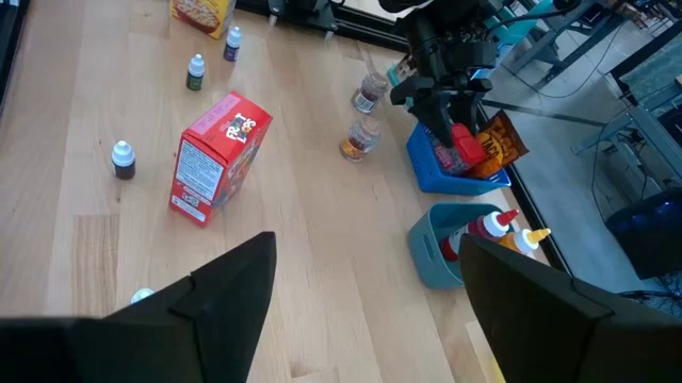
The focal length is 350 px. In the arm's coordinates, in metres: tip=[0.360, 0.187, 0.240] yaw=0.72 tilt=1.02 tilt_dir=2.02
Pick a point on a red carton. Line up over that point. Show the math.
Red carton: pixel (221, 139)
Spot straight below the gripper: (234, 361)
Offset right in the image ≈ -0.055 m
Offset up in the image ≈ 0.137 m
Image right, in the arm's axes = (cos(yaw), sin(yaw)) = (cos(0.72), sin(0.72)) = (0.752, 0.659)
Image up, in the arm's axes = (-sin(yaw), cos(yaw)) = (-0.659, 0.752)
Move = offset right * image right + offset up * image up = -0.055 * (0.752, 0.659) + 0.137 * (-0.659, 0.752) = (-0.132, 0.067) m
Goal = tip + move = (0.360, 0.187) + (-0.132, 0.067) = (0.228, 0.254) m
Length of the move = sqrt((-0.132)^2 + 0.067^2) = 0.148 m
Lined up before moving (within 0.02 m)? 0.148 >= 0.02, so no
